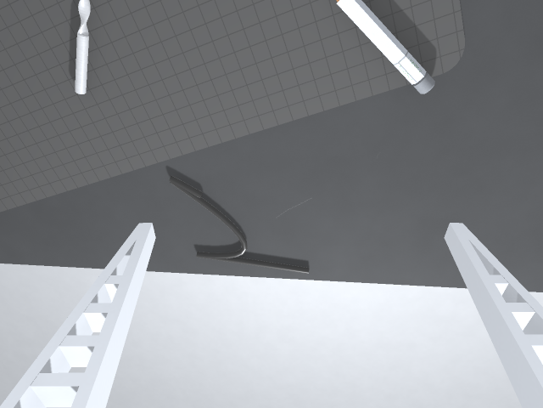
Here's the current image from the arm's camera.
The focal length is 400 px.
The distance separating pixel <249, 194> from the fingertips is 18.2 centimeters.
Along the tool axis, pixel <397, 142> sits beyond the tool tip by 14.4 centimeters.
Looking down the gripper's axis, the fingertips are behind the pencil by 14.6 centimeters.
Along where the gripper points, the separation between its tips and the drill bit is 17.4 centimeters.
